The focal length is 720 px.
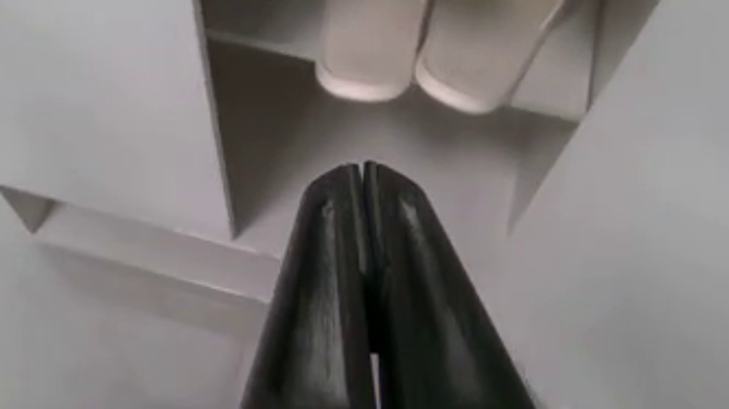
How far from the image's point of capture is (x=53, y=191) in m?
0.800

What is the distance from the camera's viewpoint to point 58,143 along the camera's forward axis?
702 mm

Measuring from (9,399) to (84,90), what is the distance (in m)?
0.488

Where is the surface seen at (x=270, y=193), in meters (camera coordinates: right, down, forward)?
(-0.109, -0.012, 0.815)

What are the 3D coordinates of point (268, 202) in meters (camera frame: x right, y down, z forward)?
(-0.111, -0.002, 0.813)

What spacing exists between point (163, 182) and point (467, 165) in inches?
12.79

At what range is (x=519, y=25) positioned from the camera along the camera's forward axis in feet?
1.896

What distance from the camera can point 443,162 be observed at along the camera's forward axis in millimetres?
794

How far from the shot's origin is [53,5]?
52.2 cm

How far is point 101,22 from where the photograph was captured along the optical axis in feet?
1.722

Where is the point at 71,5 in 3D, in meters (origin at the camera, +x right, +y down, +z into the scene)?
(-0.218, -0.148, 0.517)

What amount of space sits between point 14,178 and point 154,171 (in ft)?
0.698

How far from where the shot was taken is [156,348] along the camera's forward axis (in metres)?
0.914

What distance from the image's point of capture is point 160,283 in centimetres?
95.0

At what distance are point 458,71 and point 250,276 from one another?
0.437m

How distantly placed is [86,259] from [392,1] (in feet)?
1.953

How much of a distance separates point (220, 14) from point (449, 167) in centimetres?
30.7

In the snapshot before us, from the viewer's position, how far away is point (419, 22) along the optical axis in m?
0.590
